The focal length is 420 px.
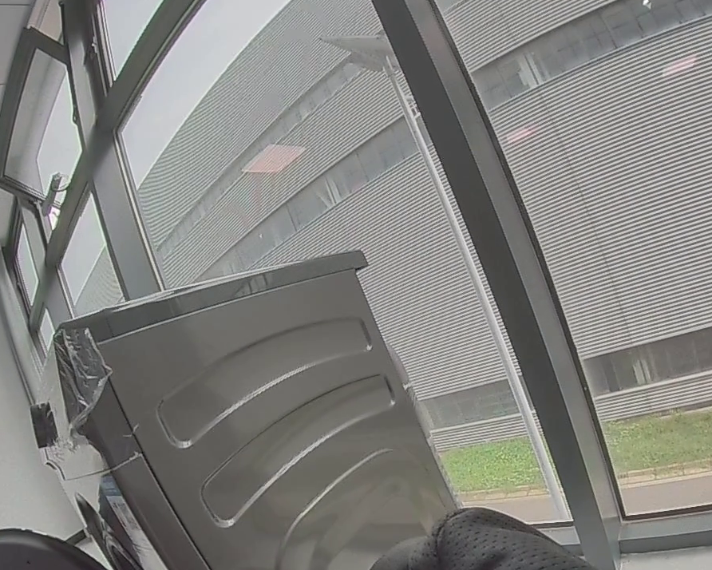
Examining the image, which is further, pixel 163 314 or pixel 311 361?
pixel 311 361

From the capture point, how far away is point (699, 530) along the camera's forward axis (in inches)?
22.84

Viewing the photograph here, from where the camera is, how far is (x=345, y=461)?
1.527 ft

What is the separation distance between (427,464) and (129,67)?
1.899 m

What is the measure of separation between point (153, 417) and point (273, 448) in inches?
4.98

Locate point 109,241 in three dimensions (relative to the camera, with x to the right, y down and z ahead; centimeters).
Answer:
(-107.3, -21.6, 175.5)

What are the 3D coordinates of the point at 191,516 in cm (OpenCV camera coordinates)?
(-15.6, 19.6, 33.1)

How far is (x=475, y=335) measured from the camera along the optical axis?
923mm

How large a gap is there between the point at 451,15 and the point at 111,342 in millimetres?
927

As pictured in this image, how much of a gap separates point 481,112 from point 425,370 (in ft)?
2.056

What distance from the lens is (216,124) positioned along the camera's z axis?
4.574 ft

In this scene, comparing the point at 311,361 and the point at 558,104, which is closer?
the point at 311,361

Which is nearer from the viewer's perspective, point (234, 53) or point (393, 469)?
point (393, 469)

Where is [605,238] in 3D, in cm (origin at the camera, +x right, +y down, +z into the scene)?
(49.3, -11.2, 74.2)

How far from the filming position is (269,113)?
122.7 cm

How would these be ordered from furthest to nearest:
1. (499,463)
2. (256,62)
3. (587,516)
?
(256,62), (499,463), (587,516)

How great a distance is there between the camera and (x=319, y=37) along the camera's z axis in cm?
107.4

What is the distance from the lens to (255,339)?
0.452 m

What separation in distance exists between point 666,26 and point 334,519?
997 mm

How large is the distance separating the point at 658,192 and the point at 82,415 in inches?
36.19

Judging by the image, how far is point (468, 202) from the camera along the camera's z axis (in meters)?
0.752

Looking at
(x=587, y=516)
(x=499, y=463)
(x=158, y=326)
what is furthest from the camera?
(x=499, y=463)

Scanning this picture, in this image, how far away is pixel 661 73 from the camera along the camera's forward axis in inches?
24.56
